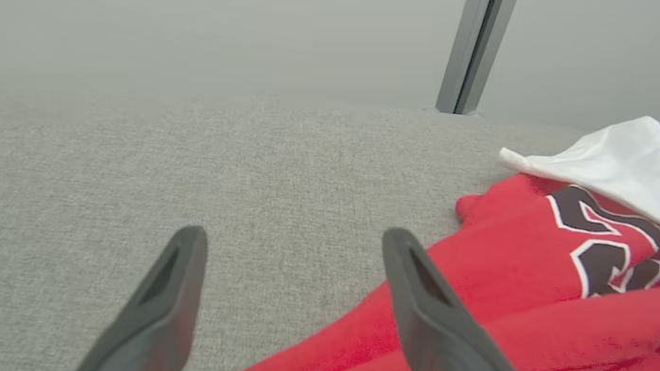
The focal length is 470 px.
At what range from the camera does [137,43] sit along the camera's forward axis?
0.675m

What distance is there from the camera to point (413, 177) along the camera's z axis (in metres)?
0.298

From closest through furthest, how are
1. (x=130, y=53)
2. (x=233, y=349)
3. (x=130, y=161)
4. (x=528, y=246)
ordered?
(x=233, y=349)
(x=528, y=246)
(x=130, y=161)
(x=130, y=53)

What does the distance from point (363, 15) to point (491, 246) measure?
513 mm

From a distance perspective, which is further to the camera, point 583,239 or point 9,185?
point 9,185

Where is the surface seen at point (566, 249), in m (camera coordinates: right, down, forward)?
(0.101, 0.027, 0.200)

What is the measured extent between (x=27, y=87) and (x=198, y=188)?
205mm

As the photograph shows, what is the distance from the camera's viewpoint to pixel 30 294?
0.188 meters

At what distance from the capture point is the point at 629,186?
0.813 feet

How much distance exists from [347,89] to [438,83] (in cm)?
13.3

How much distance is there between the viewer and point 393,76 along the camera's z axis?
0.693 metres

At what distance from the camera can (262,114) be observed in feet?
1.173

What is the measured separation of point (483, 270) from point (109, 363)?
15.7 centimetres

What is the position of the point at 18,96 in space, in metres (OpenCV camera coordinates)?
(-0.235, -0.068, 0.345)

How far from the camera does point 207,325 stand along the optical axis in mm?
185

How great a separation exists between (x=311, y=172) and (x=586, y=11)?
0.558m

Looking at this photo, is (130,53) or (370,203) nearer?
(370,203)

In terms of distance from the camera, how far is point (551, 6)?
649 mm

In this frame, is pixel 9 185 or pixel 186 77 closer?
pixel 9 185

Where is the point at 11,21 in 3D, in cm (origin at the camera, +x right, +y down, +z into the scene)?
(-46.3, -24.1, 66.6)

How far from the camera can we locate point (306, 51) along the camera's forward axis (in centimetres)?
67.4

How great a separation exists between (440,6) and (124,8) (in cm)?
43.4

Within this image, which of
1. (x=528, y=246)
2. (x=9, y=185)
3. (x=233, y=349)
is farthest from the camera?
(x=9, y=185)
